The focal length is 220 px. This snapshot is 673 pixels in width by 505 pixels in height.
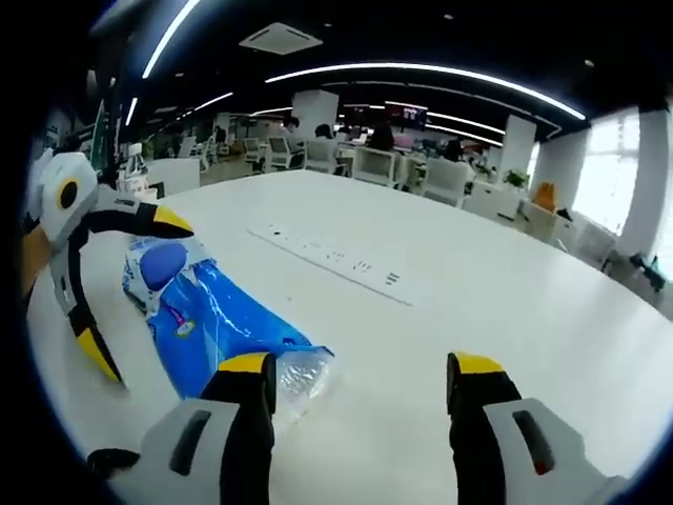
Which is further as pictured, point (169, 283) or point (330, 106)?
point (330, 106)

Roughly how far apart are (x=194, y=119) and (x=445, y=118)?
18.960 feet

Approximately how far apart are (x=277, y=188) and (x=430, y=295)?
1.825 ft

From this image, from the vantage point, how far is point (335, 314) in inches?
8.48

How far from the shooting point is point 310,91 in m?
3.87

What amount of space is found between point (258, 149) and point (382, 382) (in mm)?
4326

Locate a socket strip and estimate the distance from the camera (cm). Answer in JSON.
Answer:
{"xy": [331, 257], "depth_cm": 31.2}

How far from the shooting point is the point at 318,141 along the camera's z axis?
8.701 ft

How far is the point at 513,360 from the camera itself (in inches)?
6.77

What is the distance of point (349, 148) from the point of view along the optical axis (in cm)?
271.3

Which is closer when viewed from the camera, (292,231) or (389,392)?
(389,392)

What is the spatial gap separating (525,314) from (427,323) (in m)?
0.17

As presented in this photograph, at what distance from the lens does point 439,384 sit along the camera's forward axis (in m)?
0.15

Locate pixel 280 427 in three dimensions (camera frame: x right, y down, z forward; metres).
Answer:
(-0.050, 0.113, 0.107)

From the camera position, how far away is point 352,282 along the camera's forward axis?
266 mm

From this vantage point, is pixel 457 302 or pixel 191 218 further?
pixel 191 218

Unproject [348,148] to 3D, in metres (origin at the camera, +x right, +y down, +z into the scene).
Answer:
(-0.102, -1.416, 2.714)

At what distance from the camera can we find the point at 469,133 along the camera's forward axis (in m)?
3.92
